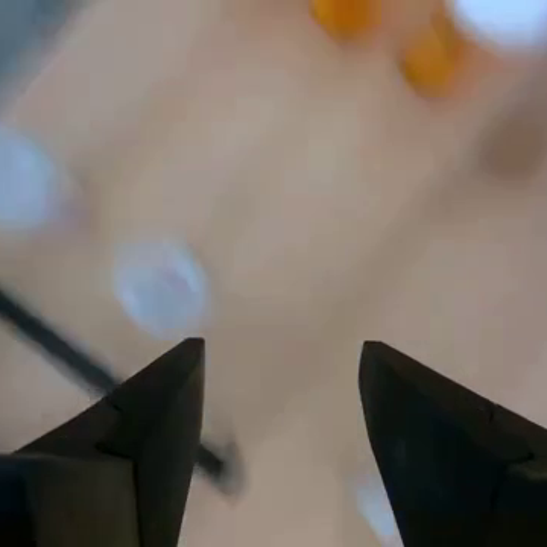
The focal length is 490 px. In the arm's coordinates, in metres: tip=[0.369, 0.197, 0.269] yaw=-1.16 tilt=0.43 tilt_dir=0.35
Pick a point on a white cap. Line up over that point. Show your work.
White cap: at (517, 25)
Where the gripper would land: (245, 331)
Gap right in the image ~ 0.096 m
Gap up in the image ~ 0.120 m
Image right, in the arm's axes = (cos(yaw), sin(yaw)) = (cos(-1.16), sin(-1.16)) = (0.399, -0.917)
Image up, in the arm's axes = (-sin(yaw), cos(yaw)) = (0.917, 0.399)
Move = gap right * image right + gap up * image up = 0.096 * (0.399, -0.917) + 0.120 * (0.917, 0.399) = (0.148, -0.040) m
New position = tip + move = (0.369, 0.197) + (0.148, -0.040) = (0.517, 0.157) m
Distance to move = sqrt(0.148**2 + (-0.040)**2) = 0.153 m
Lined up before the move (within 0.02 m)? 0.153 >= 0.02, so no
